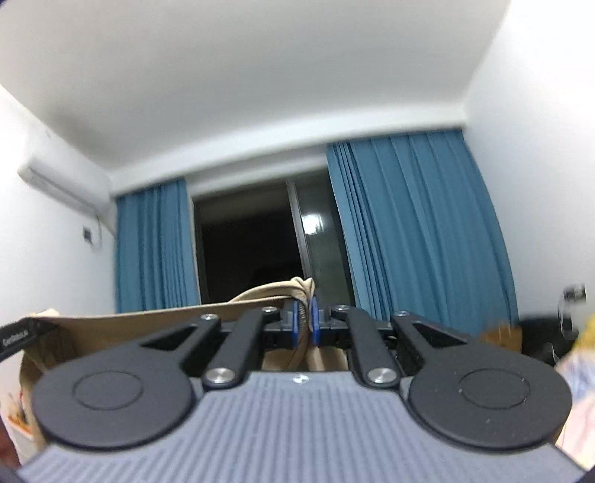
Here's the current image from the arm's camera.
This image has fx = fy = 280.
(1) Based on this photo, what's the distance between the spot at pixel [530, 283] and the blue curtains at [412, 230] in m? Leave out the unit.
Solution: 1.1
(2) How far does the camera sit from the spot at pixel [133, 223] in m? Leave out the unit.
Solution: 2.4
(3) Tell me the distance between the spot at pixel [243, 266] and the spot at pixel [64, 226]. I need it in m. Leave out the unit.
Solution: 1.7
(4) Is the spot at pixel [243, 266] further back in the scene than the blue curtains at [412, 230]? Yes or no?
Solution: Yes
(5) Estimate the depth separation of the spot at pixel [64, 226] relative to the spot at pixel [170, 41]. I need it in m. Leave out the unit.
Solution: 0.4
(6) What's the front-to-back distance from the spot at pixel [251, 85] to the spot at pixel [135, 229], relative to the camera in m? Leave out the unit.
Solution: 0.6
